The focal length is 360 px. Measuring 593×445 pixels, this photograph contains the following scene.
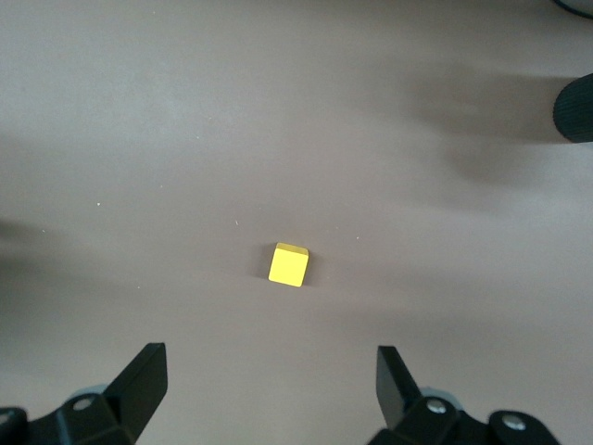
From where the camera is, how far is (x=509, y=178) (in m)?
0.549

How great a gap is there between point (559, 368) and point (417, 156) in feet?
1.417

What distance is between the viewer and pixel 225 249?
1.878 ft

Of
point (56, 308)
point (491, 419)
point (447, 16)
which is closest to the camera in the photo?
point (491, 419)

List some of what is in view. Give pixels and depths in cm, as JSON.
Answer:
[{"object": "yellow block", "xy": [287, 265], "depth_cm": 53.0}]

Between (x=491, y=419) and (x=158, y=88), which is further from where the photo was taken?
(x=158, y=88)

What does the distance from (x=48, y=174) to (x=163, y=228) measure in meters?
0.198

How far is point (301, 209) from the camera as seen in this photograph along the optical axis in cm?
56.1

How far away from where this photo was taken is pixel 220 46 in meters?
0.526

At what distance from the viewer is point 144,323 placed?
1.944ft

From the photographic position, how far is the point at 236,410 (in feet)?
2.014

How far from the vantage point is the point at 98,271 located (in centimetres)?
58.1

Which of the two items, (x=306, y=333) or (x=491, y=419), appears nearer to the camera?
(x=491, y=419)

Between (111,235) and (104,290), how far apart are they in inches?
3.68

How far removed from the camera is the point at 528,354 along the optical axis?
59.1 cm

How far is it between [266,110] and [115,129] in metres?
0.234

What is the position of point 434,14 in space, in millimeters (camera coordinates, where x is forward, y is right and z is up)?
(515, 196, 304)

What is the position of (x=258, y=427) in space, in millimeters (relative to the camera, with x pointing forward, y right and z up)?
(618, -71, -354)
